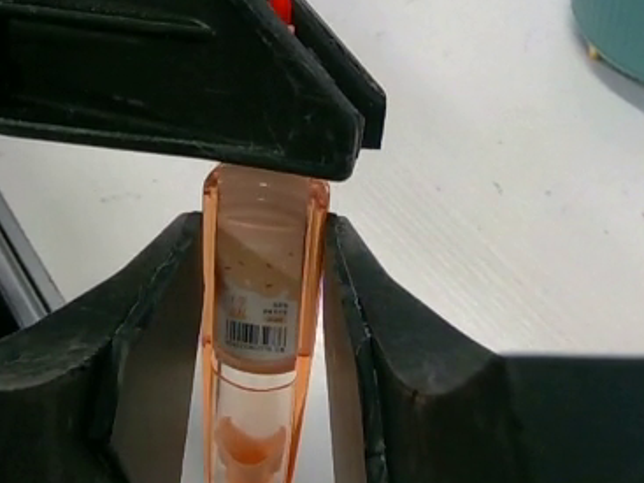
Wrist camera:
- Estimate the straight-line distance from the gripper tips to the orange marker seen at (260, 336). Measure in cm.
- 2.1 centimetres.
